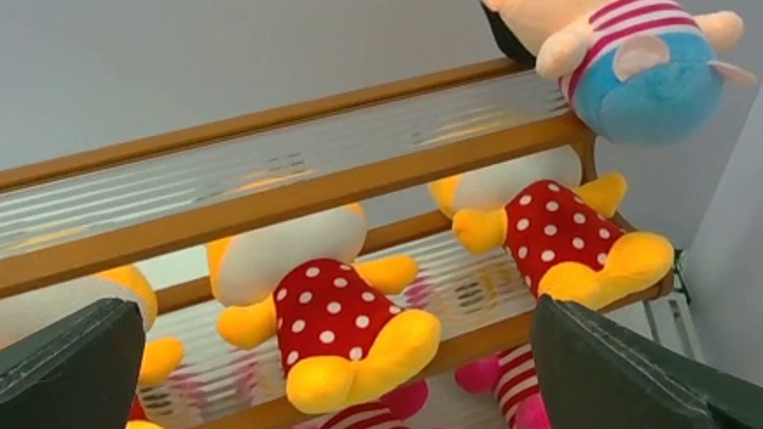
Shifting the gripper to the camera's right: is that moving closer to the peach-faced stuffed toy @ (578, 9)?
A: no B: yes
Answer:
B: yes
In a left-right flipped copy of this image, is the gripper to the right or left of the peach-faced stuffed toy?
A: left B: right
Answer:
B: right
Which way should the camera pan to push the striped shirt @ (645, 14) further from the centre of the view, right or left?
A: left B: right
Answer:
A: left
